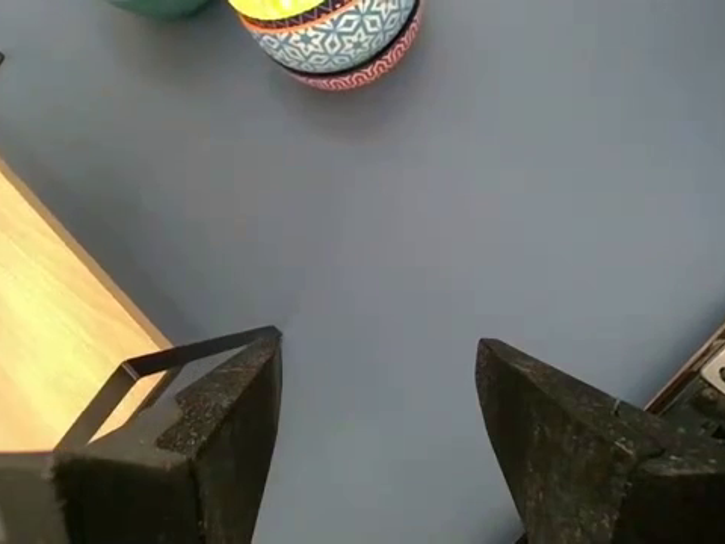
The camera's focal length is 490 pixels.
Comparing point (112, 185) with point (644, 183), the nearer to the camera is point (644, 183).
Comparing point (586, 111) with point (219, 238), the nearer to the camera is point (586, 111).
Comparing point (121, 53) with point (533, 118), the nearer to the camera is point (533, 118).
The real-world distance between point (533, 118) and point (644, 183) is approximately 82 mm.
